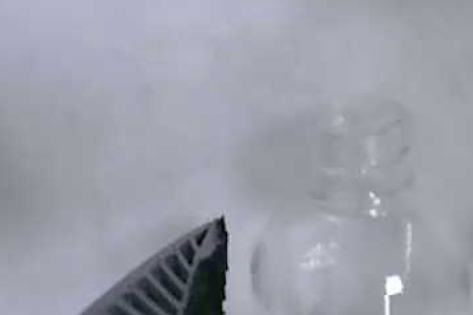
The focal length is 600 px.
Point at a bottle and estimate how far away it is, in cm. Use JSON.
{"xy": [363, 311], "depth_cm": 14.0}
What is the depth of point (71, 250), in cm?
14.0
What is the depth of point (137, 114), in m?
0.126
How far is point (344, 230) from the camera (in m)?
0.136
